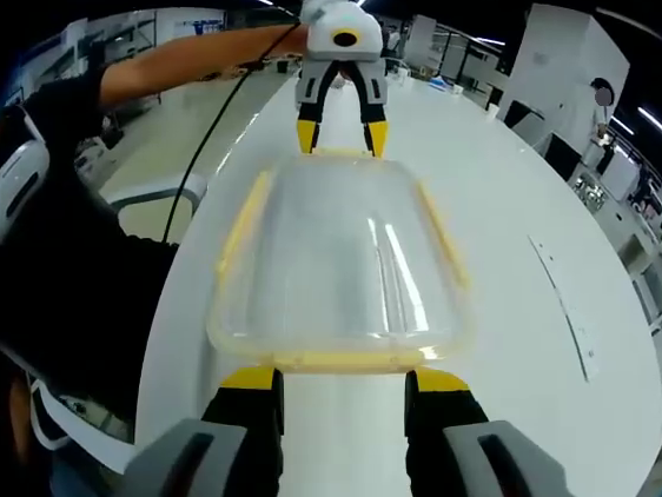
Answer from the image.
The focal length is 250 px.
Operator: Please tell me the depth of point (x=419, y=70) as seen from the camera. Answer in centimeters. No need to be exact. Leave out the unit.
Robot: 464
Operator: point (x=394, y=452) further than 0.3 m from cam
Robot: nope
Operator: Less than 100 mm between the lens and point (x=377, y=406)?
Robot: nope
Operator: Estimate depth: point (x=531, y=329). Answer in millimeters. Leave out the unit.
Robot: 235
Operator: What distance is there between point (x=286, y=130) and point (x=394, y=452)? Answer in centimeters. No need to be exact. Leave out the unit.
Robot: 58
